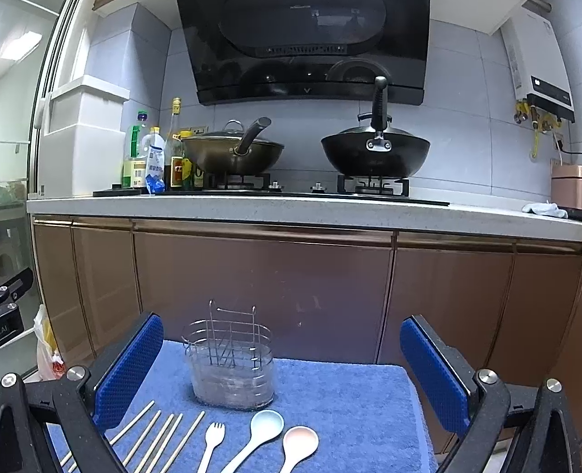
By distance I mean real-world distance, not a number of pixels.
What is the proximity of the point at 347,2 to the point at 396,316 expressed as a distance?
0.859 m

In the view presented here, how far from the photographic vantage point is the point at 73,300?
65.4 cm

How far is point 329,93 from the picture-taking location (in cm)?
92.7

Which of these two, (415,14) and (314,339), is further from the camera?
(415,14)

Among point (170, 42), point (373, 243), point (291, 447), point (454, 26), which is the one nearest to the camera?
point (291, 447)

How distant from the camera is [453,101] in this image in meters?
0.898

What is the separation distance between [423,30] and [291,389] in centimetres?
108.2

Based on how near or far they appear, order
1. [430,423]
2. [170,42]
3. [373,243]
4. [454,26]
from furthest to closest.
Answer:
[170,42] → [454,26] → [430,423] → [373,243]

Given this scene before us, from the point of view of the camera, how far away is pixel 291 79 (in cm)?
91.0

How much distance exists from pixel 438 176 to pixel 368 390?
0.853 metres

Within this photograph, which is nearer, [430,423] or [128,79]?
[430,423]

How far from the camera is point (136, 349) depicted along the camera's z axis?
3.33 inches

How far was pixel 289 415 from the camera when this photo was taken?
1.285 feet

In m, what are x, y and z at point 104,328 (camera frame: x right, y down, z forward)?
(-0.538, 0.270, 0.645)

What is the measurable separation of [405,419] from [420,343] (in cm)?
40.4

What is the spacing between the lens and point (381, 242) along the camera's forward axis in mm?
493

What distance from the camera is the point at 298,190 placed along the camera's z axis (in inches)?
42.06

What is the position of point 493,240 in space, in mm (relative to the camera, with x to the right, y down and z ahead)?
(411, 9, 457)

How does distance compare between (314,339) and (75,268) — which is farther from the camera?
(75,268)

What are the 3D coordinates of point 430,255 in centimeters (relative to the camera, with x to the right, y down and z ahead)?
(26.6, 3.6, 48.3)

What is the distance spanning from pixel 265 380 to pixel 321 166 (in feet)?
2.703

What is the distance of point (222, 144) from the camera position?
0.698 meters

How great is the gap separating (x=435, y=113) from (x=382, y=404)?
1023 millimetres
